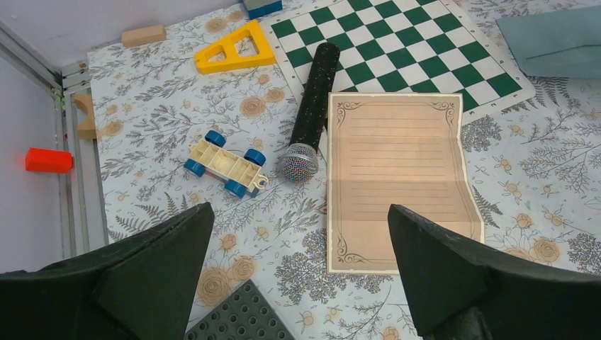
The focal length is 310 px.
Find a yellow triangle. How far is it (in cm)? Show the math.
Pixel: (234, 61)
Edge pixels: (201, 72), (266, 40)
Span in pixels = sqrt((266 - 201)^2 + (72 - 40)^2) = 72 px
True span ≈ 12.2 cm
Distance = focal length * true span / span in pixels = 310 * 12.2 / 72 = 52.5 cm
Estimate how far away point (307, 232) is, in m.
0.388
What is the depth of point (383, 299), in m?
0.351
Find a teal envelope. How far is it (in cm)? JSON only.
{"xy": [553, 39], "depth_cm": 48.7}
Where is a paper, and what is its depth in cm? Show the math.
Pixel: (395, 156)
Edge pixels: (327, 183), (467, 183)
Span in pixels = 467 - 327 = 140 px
True span ≈ 18.5 cm
Distance = focal length * true span / span in pixels = 310 * 18.5 / 140 = 41.0 cm
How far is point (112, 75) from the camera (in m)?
0.522
